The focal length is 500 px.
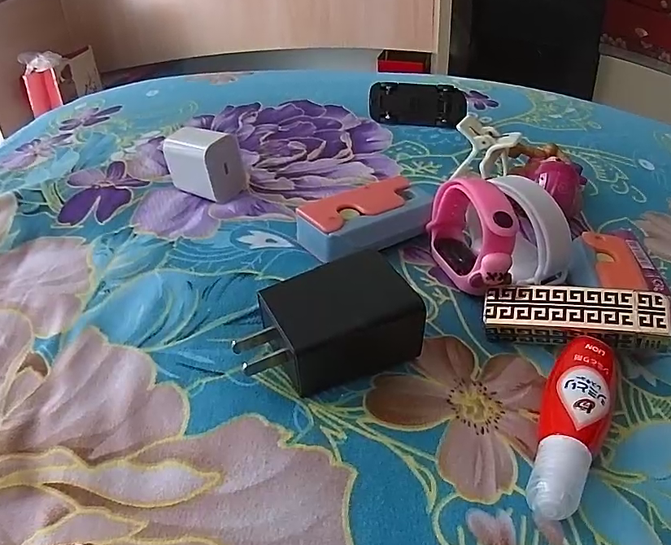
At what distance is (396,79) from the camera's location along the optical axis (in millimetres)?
475

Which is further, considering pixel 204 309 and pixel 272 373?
pixel 204 309

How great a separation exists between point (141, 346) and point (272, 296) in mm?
66

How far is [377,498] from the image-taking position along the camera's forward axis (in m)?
0.14

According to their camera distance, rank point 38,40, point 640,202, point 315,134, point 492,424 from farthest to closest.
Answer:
point 38,40 > point 315,134 > point 640,202 > point 492,424

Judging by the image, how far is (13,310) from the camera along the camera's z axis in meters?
0.23

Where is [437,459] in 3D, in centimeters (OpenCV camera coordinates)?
(3.5, 6.1, 15.6)

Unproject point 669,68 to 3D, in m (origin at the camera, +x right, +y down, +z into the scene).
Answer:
(0.968, -0.684, 1.167)

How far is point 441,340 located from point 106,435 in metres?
0.14

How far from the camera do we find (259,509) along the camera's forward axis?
0.468 feet

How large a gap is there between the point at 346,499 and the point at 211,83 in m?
0.46

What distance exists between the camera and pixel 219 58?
1.67 meters

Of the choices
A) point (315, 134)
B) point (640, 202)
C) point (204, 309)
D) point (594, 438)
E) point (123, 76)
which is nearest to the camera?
point (594, 438)

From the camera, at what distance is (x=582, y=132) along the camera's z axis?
0.39m

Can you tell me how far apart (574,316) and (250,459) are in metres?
0.14

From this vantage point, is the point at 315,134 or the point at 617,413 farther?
the point at 315,134

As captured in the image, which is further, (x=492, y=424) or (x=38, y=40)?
(x=38, y=40)

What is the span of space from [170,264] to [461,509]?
183 millimetres

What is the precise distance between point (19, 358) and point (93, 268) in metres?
0.07

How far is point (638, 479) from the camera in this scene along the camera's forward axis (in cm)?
14.6

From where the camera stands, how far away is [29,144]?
0.42 metres

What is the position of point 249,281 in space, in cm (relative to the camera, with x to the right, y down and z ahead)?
(-4.0, 0.3, 23.2)

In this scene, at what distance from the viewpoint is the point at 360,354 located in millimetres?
176
